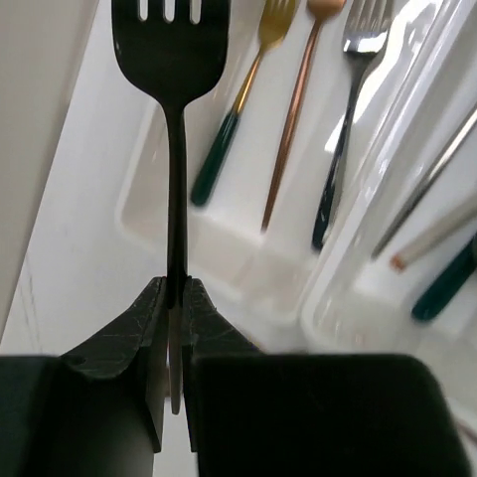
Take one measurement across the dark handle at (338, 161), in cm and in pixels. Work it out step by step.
Actual span ≈ 13.7 cm
Endpoints: (317, 251), (363, 60)
Span in the image = √((363 − 317)² + (251 − 60)²) = 196 px
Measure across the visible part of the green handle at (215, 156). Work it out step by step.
Actual span ≈ 8.1 cm
Endpoints: (196, 205), (233, 112)
Span in the image = √((233 − 196)² + (205 − 112)²) = 100 px
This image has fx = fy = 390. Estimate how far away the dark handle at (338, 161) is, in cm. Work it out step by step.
Distance = focal length × actual span / span in the image = 390 × 13.7 / 196 = 27.3 cm
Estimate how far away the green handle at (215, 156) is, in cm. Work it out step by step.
Distance = focal length × actual span / span in the image = 390 × 8.1 / 100 = 31.6 cm
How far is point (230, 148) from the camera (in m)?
0.32
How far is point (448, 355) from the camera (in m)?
0.27
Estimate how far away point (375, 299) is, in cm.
27.7
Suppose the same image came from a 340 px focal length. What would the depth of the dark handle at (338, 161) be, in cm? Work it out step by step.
Distance = focal length × actual span / span in the image = 340 × 13.7 / 196 = 23.8 cm
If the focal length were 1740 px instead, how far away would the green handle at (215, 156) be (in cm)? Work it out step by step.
Distance = focal length × actual span / span in the image = 1740 × 8.1 / 100 = 140.9 cm
